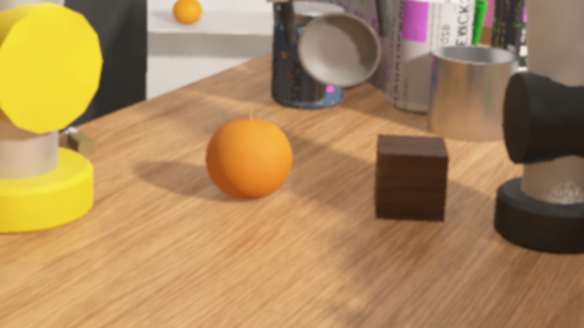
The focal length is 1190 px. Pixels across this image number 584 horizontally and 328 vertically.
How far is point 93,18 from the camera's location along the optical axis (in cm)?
170.4

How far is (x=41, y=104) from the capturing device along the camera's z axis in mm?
857

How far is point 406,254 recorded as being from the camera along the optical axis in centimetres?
86.0

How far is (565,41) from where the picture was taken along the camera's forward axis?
0.858 meters

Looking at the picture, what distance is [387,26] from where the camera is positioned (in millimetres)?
1145

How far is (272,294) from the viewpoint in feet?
2.576
